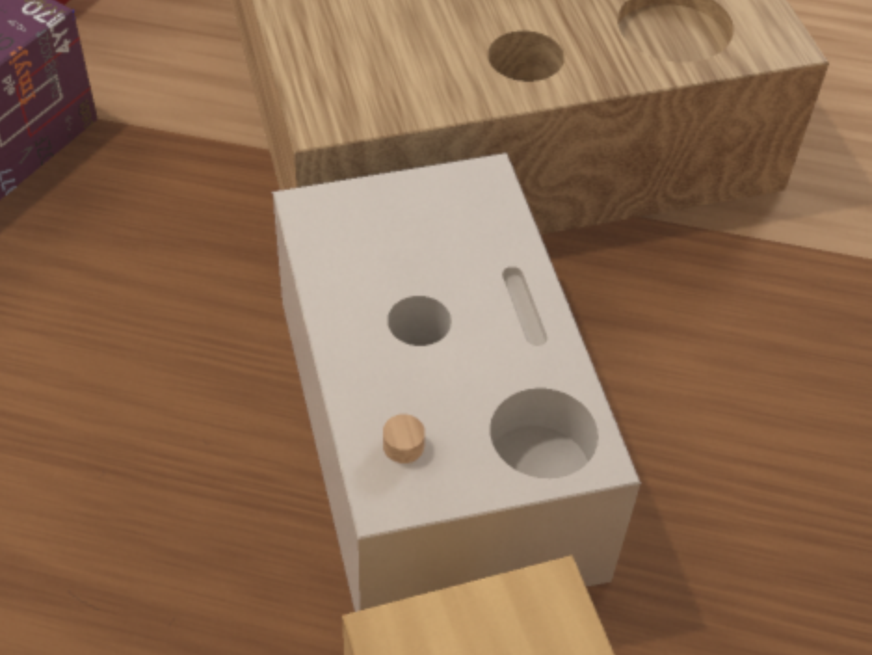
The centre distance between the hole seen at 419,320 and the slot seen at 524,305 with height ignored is 30 mm.
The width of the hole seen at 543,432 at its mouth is 29 mm.
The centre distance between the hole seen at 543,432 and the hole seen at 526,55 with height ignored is 143 mm.
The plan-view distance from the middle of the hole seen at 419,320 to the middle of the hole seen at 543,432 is 49 mm.
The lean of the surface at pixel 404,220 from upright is 90 degrees.
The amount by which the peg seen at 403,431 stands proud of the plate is 7 mm.
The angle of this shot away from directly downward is 38 degrees.
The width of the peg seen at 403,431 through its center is 11 mm.
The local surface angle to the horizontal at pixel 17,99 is 90 degrees.
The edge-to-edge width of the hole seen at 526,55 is 25 mm.
